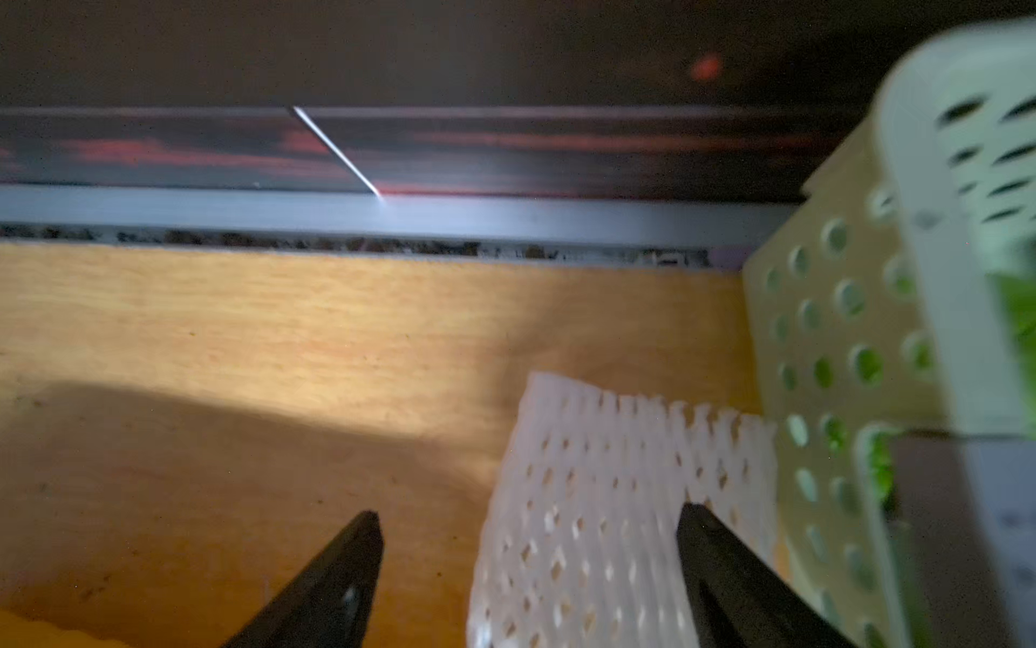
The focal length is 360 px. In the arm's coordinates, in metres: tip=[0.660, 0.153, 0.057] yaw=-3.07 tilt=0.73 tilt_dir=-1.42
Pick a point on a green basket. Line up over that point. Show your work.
Green basket: at (829, 337)
Going straight down, the gripper lands at: (532, 502)
Offset right in the image ≈ 0.082 m
Offset up in the image ≈ 0.046 m
Image right, in the arm's axes = (cos(yaw), sin(yaw)) = (cos(-3.07), sin(-3.07)) = (-0.997, -0.072)
Image up, in the arm's axes = (-sin(yaw), cos(yaw)) = (0.072, -0.997)
Move = offset right · image right + offset up · image up = 0.082 · (-0.997, -0.072) + 0.046 · (0.072, -0.997) = (-0.078, -0.052) m
Goal = tip + move = (0.660, 0.153) + (-0.078, -0.052) = (0.582, 0.101) m
Distance to move = √((-0.078)² + (-0.052)²) = 0.094 m
Already lined up (within 0.02 m)? 0.094 ≥ 0.02, so no
